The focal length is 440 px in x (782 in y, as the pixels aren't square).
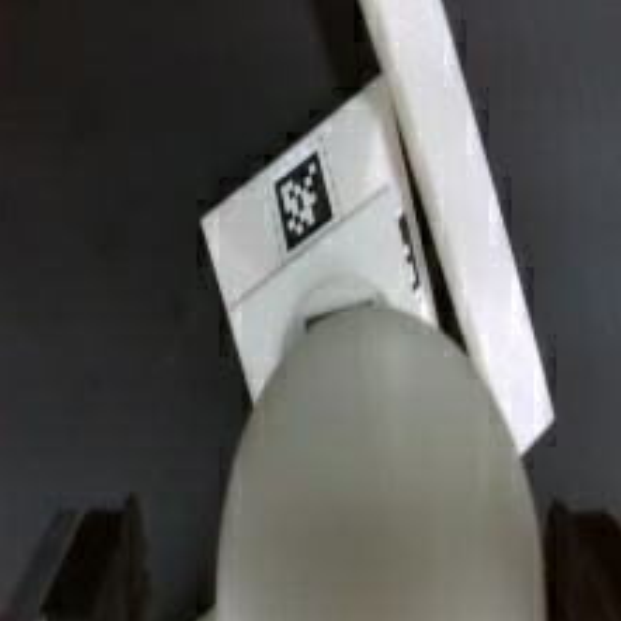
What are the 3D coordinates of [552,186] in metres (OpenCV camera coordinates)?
(0.114, -0.033, 0.210)

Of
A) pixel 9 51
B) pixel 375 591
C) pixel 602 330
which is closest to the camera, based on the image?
pixel 375 591

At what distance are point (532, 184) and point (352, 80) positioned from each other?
0.090 m

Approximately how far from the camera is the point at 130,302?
21.0 centimetres

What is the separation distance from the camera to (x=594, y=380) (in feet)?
0.739

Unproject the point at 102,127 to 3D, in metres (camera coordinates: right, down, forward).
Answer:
(-0.092, -0.045, 0.197)

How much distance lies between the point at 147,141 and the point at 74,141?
3.1 cm

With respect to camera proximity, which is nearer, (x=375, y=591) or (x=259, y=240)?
(x=375, y=591)

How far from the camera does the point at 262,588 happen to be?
93 millimetres

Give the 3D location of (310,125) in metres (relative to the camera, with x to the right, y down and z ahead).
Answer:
(0.000, -0.048, 0.205)

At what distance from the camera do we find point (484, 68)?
20.1 centimetres

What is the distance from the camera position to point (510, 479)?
9.4 cm

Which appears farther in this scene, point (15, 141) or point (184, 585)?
point (184, 585)

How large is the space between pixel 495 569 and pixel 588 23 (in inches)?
6.80

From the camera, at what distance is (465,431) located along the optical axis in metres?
0.093

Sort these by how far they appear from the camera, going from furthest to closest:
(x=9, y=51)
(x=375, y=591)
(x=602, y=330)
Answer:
(x=602, y=330), (x=9, y=51), (x=375, y=591)

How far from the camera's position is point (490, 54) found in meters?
0.200

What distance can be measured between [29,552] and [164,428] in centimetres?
7.7

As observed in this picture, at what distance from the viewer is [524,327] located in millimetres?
191

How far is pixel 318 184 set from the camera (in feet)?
0.642

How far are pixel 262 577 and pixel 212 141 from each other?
0.137 m

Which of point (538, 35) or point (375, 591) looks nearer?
point (375, 591)

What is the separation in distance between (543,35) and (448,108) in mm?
60
